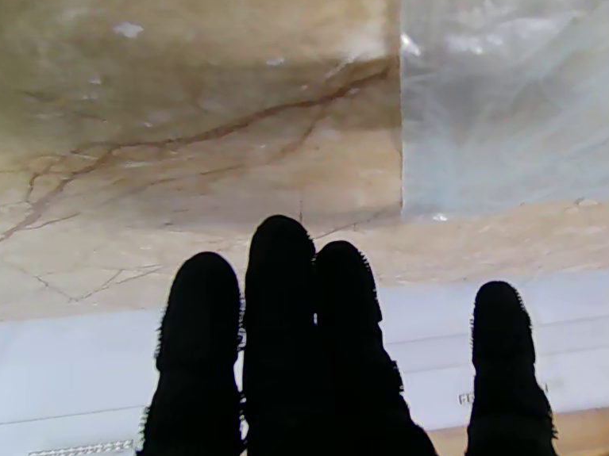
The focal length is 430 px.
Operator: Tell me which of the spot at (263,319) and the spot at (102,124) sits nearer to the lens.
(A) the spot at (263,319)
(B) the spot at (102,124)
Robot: A
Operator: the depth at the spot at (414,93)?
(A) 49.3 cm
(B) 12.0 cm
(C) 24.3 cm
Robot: B
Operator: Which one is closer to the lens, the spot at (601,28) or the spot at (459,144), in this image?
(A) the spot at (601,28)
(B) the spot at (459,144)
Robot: A
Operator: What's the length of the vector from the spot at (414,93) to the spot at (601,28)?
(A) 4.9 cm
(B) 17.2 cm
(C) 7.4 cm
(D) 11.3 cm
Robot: A
